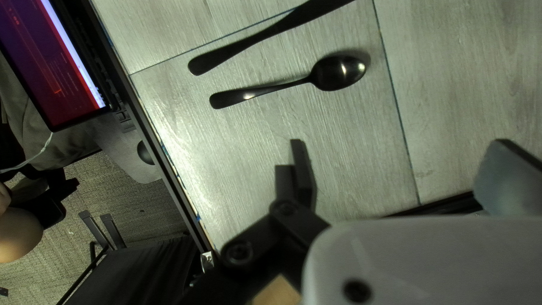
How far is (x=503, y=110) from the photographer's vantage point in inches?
15.33

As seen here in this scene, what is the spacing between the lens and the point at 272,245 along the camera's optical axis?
101 mm

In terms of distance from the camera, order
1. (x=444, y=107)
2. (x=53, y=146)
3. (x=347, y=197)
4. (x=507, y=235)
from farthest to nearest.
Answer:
(x=53, y=146) → (x=347, y=197) → (x=444, y=107) → (x=507, y=235)

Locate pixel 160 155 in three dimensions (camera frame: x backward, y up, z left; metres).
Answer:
(-0.425, -0.007, 0.151)

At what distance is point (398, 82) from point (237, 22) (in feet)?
0.70

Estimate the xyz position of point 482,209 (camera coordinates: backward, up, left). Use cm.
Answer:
(-42.9, -8.4, -30.4)

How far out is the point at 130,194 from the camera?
1492mm

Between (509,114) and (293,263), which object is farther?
(509,114)

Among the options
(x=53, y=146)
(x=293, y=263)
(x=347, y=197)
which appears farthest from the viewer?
(x=53, y=146)

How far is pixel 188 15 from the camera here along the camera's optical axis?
0.36 m

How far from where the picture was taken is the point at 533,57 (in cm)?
36.6

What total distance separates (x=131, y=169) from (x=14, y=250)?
28.7 cm

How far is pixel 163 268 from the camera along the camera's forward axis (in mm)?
1183

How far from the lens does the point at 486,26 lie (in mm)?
356

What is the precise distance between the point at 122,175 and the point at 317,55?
133.8 cm

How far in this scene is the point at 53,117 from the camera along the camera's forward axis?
45.5 centimetres

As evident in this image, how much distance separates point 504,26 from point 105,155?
4.886ft

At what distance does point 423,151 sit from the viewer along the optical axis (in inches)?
16.18

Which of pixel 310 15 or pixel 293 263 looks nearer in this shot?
pixel 293 263

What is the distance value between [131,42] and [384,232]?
38.5cm

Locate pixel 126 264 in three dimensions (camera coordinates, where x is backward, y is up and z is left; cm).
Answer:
(-132.0, -49.6, 61.4)

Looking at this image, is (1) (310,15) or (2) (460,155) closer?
(1) (310,15)

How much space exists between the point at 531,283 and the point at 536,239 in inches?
0.61
